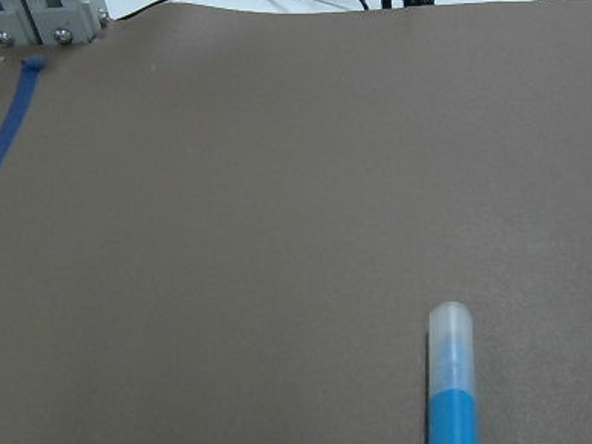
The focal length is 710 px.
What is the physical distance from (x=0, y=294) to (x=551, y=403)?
0.216 metres

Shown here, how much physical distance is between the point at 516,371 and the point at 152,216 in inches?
6.60

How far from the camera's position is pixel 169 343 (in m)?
0.267

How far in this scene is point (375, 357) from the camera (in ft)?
0.830

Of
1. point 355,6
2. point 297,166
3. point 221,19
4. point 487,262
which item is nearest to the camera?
point 487,262

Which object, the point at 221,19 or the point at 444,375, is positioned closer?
the point at 444,375

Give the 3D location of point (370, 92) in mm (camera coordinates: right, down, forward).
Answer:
(39, -67, 363)

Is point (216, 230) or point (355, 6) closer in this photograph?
point (216, 230)

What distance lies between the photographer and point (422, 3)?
1.499 feet

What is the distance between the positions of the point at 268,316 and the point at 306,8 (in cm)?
42.9

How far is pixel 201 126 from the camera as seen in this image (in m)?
0.358

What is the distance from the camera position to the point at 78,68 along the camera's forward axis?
401 millimetres

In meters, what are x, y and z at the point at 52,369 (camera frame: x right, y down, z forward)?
(-0.088, 0.054, 0.265)

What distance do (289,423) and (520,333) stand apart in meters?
0.090

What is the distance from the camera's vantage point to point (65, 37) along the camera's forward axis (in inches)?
15.97

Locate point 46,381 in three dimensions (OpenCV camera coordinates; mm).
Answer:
(-89, 58, 262)

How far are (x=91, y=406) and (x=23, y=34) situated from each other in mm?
242

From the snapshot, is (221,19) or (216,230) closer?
(216,230)

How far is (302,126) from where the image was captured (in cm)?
35.0

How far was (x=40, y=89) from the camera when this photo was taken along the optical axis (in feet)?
1.284

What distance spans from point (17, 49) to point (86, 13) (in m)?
0.046

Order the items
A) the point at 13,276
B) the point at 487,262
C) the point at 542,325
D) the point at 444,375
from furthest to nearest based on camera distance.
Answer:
the point at 13,276
the point at 487,262
the point at 542,325
the point at 444,375

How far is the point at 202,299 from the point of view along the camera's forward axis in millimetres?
281
